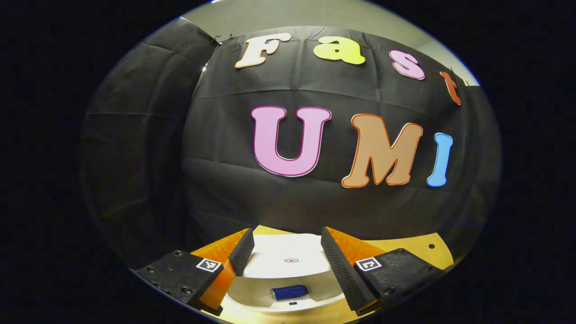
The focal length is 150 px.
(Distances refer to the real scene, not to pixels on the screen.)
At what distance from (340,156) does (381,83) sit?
391 millimetres

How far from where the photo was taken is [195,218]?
72.0 cm

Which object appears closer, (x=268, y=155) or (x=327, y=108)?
(x=327, y=108)

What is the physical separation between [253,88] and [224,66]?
0.30m

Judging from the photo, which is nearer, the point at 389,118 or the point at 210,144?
the point at 389,118

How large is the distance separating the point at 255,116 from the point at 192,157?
1.407ft

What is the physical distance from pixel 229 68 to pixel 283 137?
52.4 cm

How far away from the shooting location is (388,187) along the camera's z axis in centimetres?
45.5

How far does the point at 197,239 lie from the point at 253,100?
3.499ft

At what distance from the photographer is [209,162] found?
24.21 inches

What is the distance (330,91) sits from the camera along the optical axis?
43.9 centimetres

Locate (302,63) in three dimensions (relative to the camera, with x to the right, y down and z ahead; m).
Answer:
(0.057, -0.470, 0.450)

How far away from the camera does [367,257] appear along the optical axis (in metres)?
0.07

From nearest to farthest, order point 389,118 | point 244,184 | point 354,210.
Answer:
1. point 389,118
2. point 354,210
3. point 244,184

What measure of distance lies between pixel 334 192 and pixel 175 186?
80.6cm

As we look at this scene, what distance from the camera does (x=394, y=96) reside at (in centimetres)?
37.4

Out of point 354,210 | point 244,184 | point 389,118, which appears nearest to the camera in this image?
point 389,118

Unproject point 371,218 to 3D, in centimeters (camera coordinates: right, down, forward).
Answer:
(36.2, 26.8, 49.8)

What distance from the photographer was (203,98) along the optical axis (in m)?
0.57

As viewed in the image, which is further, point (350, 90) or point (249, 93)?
point (249, 93)

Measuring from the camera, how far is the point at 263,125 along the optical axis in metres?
0.52

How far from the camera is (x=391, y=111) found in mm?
390

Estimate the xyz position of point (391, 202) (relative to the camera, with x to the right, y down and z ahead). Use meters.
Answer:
(0.435, 0.188, 0.463)
